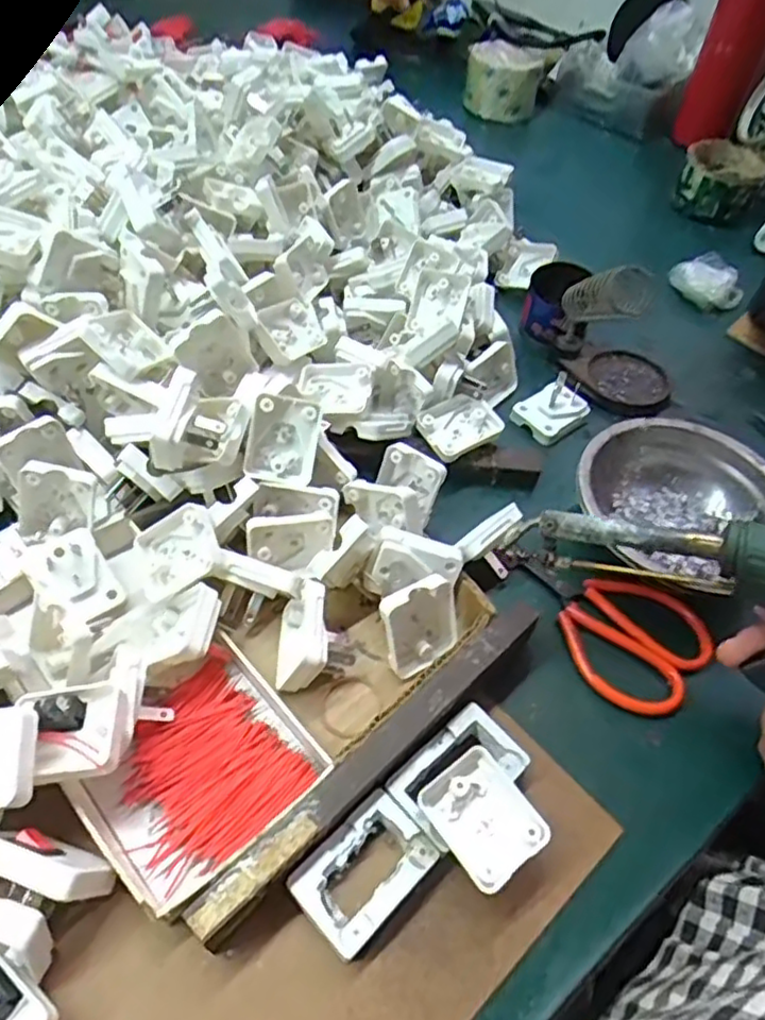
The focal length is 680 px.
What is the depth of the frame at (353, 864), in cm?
29.4
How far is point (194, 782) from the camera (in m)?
0.305
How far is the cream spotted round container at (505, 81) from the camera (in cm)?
78.9
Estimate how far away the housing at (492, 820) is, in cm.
29.4
